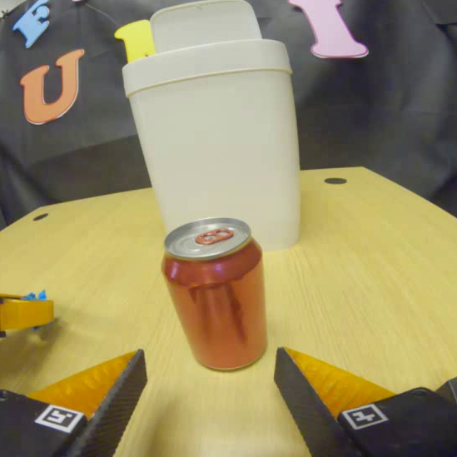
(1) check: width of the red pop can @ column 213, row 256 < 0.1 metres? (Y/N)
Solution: Y.
